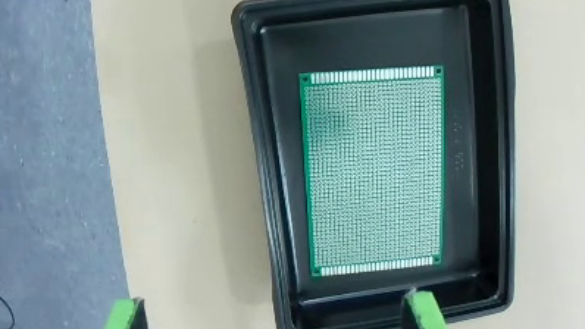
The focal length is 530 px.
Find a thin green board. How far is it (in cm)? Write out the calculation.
Location: (371, 121)
Opposite edges: (306, 175), (442, 167)
Apparent size = sqrt((442 - 306)**2 + (175 - 167)**2) = 136 px
True size ~ 7.8 cm
Depth = focal length * true size / apparent size = 530 * 7.8 / 136 = 30.4 cm
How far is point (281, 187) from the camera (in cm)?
28.6
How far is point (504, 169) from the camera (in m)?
0.267
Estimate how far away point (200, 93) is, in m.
0.281
